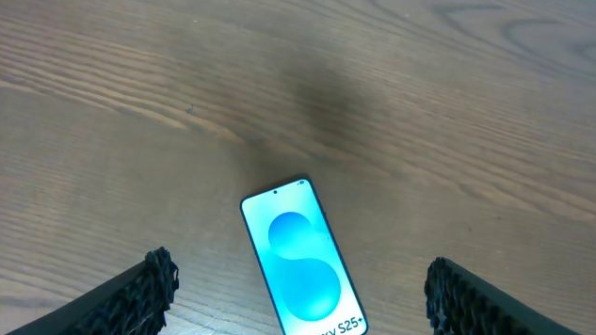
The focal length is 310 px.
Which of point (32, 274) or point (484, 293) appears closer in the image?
point (484, 293)

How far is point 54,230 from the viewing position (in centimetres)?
28.1

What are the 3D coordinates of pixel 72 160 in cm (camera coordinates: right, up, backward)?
(-22.1, 0.7, -30.0)

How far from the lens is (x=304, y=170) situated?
32.2cm

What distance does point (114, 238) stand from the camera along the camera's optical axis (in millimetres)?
284

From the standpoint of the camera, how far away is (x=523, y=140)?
362 mm

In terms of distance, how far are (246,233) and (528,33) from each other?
45.8 centimetres

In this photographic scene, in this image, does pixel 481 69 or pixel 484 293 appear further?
pixel 481 69

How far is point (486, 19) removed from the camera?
0.412m

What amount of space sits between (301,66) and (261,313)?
0.267m

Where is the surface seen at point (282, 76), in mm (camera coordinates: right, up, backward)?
(-17, 104, -352)

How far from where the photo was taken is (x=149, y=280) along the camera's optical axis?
8.7 cm

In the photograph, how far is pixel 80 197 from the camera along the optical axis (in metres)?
0.291

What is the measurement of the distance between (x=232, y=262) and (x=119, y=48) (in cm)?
26.7

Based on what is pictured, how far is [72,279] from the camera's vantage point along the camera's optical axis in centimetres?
27.1

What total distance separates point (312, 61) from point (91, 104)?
0.244 meters

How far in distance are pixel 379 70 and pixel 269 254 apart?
25.0cm

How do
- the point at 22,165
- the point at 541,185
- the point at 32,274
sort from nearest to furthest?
the point at 32,274
the point at 22,165
the point at 541,185

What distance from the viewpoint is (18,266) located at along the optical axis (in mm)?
269

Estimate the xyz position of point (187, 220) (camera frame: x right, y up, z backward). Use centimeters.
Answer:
(-10.6, -5.1, -29.6)

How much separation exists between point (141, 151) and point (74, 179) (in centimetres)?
6.6

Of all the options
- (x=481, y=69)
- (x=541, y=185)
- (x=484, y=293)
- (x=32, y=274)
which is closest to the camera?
(x=484, y=293)

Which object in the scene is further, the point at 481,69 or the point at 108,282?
the point at 481,69
